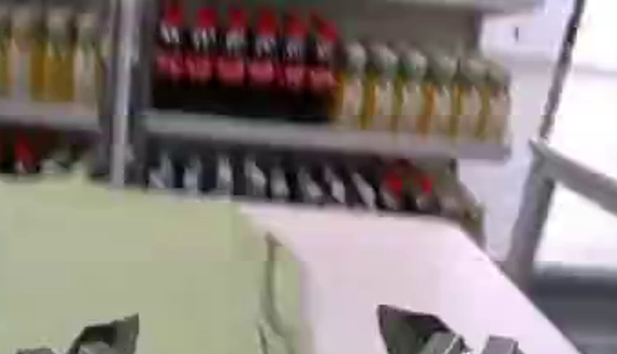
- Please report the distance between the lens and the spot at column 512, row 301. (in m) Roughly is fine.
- 0.47 m
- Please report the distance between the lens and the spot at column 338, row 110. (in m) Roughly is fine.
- 1.07 m
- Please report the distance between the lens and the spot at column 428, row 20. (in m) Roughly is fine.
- 1.21 m
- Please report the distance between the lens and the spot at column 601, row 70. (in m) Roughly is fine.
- 2.26 m
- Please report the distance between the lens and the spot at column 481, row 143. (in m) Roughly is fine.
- 1.16 m
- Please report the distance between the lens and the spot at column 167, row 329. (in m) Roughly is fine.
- 0.35 m
